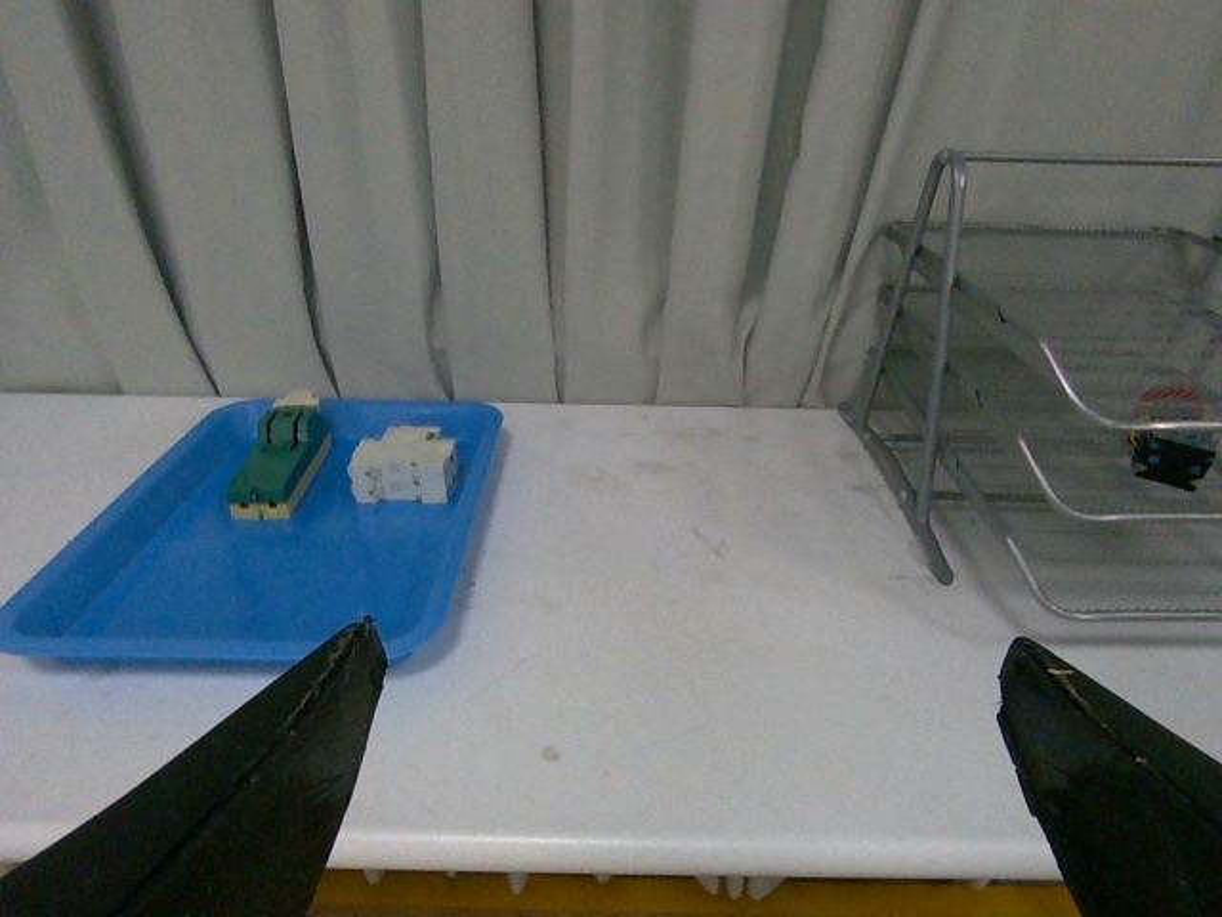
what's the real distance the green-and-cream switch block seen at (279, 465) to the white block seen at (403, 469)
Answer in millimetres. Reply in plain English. The segment joining the green-and-cream switch block seen at (279, 465) and the white block seen at (403, 469) has a length of 98 millimetres.
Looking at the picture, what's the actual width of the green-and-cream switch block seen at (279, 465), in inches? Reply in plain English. To fit around the green-and-cream switch block seen at (279, 465), the fingers should spread 2.0 inches.
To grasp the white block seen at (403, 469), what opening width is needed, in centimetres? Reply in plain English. For the white block seen at (403, 469), the width is 8.0 centimetres.
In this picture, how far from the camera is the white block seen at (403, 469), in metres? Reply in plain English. The distance from the camera to the white block seen at (403, 469) is 0.579 metres.
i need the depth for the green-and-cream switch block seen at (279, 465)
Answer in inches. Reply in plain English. The range from the camera to the green-and-cream switch block seen at (279, 465) is 23.0 inches.
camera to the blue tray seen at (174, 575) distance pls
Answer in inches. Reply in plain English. The z-distance from the camera to the blue tray seen at (174, 575) is 20.3 inches.
